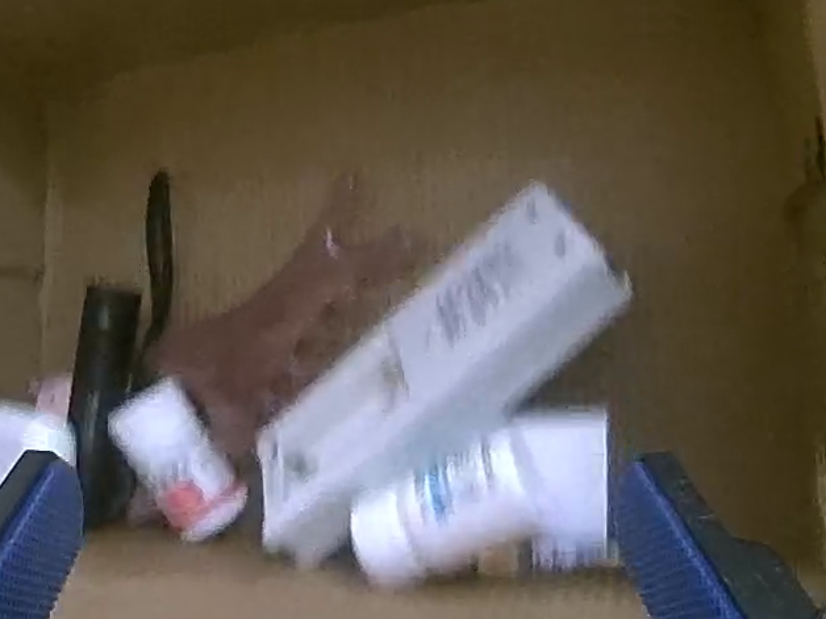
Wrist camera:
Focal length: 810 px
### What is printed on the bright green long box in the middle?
The long box in the middle is white rather than green, and its dark printing is too blurry to read.

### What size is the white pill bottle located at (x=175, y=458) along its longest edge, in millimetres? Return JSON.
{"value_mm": 51}

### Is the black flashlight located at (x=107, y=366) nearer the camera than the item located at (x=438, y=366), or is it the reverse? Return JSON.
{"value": "item located at (x=438, y=366)"}

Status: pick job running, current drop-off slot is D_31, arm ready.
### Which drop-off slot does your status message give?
The current drop-off slot is D_31.

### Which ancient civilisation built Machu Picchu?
The Inca

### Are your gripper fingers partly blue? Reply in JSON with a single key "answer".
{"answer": "yes"}

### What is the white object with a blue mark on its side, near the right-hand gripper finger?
It looks like a white plastic bottle with a label.

